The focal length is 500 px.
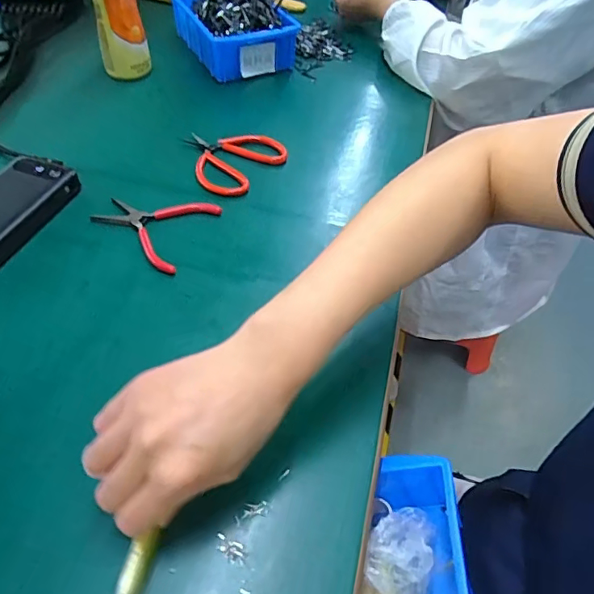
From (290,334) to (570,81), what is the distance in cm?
61.7

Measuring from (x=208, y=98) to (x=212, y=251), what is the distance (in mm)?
315

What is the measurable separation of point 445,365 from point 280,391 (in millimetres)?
1091

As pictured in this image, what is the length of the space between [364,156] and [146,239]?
0.285 meters

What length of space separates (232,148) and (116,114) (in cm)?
16.0

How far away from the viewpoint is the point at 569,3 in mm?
578

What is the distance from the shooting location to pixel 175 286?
1.493ft

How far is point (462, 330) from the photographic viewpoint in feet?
3.502

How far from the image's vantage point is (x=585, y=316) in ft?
4.024

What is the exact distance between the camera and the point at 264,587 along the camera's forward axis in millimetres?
307

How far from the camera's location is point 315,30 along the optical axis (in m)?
0.825

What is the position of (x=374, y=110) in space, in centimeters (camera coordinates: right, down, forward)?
(10.7, -25.8, 68.2)

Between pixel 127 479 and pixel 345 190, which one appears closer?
pixel 127 479

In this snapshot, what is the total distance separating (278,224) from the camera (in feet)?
1.712

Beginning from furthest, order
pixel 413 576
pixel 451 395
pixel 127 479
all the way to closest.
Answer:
pixel 451 395 → pixel 413 576 → pixel 127 479

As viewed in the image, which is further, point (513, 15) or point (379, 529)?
point (513, 15)

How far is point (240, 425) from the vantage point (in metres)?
0.287

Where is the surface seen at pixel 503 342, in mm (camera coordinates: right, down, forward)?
(537, 118, 1293)

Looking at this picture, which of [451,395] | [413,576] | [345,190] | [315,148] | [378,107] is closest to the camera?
[413,576]

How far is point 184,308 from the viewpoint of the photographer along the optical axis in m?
0.440

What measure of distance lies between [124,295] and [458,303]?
731 mm

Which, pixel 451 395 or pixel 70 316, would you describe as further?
pixel 451 395

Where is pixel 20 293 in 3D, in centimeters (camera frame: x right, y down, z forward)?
(-24.5, -0.3, 44.3)
